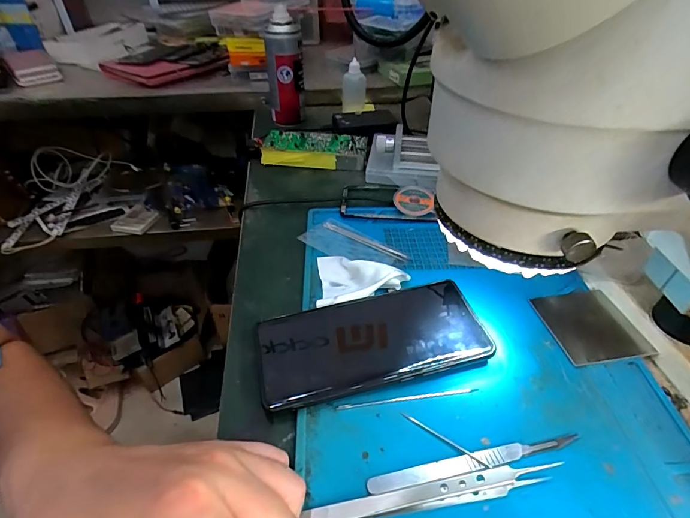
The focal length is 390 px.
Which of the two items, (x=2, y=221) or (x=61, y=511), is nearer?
(x=61, y=511)

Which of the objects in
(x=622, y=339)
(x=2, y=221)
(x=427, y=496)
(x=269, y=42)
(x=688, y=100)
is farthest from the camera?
(x=2, y=221)

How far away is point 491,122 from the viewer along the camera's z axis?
139 millimetres

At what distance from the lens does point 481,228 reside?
7.07 inches

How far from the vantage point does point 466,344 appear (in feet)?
0.92

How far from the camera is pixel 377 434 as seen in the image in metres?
0.25

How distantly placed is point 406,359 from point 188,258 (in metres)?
1.39

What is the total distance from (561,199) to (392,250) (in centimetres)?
23.7

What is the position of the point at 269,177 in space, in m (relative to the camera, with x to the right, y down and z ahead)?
(-0.096, -0.104, 0.489)

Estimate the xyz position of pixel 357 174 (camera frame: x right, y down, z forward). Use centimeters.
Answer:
(1.6, -10.8, 49.5)

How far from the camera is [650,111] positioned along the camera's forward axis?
119 millimetres

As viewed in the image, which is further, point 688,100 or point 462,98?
point 462,98

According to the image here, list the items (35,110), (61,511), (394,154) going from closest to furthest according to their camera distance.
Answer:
(61,511)
(394,154)
(35,110)

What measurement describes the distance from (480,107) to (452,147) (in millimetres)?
28

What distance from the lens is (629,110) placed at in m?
0.12

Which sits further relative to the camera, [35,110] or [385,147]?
[35,110]

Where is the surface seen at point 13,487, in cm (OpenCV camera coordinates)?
(-15.8, 10.9, 18.5)

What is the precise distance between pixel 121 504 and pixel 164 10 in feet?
3.35

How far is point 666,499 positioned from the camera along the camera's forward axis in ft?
0.72

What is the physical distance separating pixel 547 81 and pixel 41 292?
53.84 inches

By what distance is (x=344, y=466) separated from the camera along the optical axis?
232mm

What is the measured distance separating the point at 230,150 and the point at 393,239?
83.5 centimetres

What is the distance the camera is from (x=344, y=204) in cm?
43.8
